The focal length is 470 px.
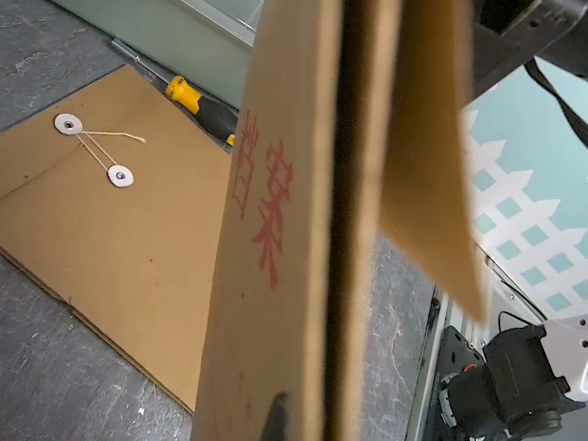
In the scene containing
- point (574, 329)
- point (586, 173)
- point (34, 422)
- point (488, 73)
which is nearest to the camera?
point (488, 73)

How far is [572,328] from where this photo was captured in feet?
1.562

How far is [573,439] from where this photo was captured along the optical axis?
2.313ft

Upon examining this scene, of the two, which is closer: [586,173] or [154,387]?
[154,387]

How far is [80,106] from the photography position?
462 millimetres

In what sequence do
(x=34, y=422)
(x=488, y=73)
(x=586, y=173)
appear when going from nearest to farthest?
(x=488, y=73), (x=34, y=422), (x=586, y=173)

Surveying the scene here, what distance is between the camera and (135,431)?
1.205 ft

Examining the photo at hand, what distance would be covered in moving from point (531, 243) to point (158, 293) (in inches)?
24.17

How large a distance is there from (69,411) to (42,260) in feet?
0.348

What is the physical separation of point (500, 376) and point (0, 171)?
0.506 metres

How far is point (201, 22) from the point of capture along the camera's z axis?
0.490m

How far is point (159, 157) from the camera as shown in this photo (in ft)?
1.613

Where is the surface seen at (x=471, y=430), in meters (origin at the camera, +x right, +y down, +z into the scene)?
(0.192, 0.208, 0.540)

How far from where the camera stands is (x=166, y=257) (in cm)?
44.5

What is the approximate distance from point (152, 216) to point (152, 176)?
1.76 inches

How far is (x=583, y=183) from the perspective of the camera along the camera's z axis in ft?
2.254

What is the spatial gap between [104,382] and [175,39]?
334 millimetres

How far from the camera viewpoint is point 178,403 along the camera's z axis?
15.52 inches

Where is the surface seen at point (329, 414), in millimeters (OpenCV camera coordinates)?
(5, 25, 71)

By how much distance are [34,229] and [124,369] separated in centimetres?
12.6

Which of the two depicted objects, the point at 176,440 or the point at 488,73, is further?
the point at 176,440

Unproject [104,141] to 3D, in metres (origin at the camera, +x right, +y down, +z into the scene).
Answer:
(-0.185, -0.075, 0.462)

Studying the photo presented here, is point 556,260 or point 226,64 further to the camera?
point 556,260
